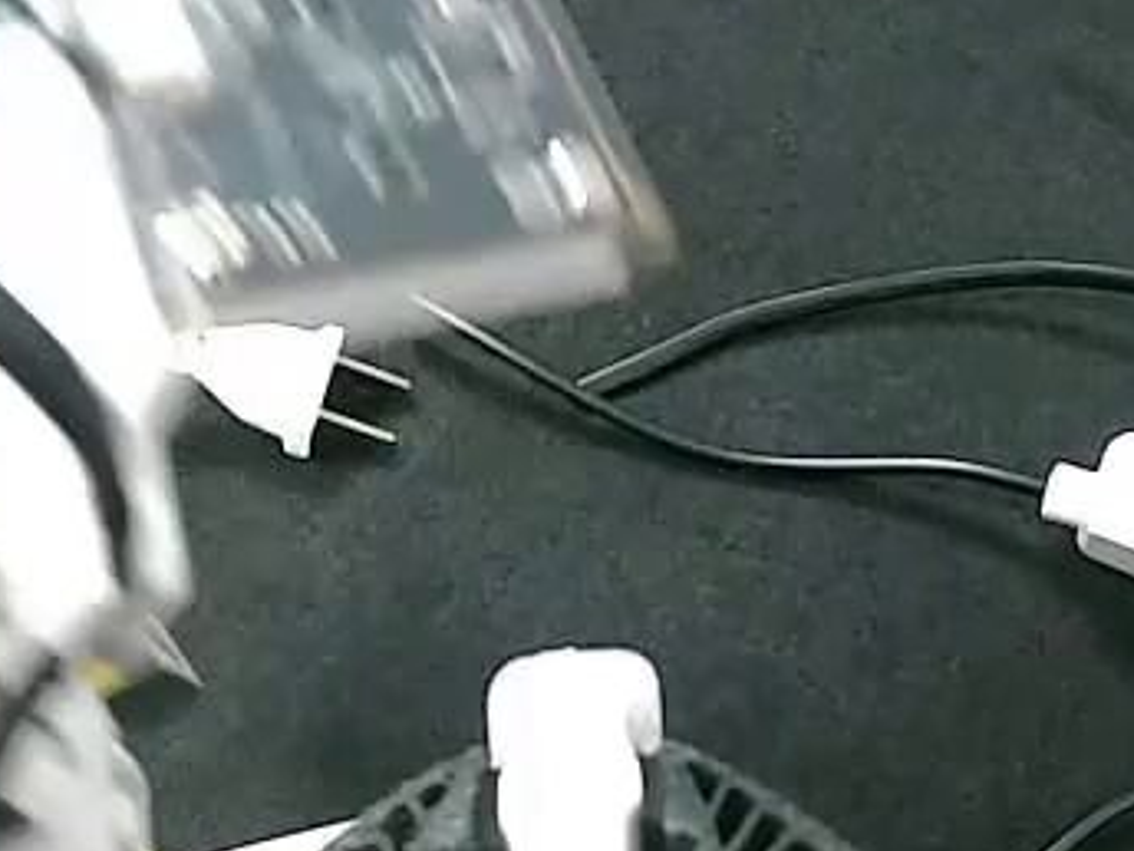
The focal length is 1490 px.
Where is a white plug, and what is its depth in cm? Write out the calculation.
Position in the image: (568, 753)
Opposite edges: (498, 820), (642, 809)
Span in pixels = sqrt((642 - 498)**2 + (820 - 809)**2) = 144 px
True span ~ 1.2 cm
Depth = focal length * true span / span in pixels = 1490 * 1.2 / 144 = 12.4 cm
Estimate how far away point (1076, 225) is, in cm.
30.5
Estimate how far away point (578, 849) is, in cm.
12.4
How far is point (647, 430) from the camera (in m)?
0.277
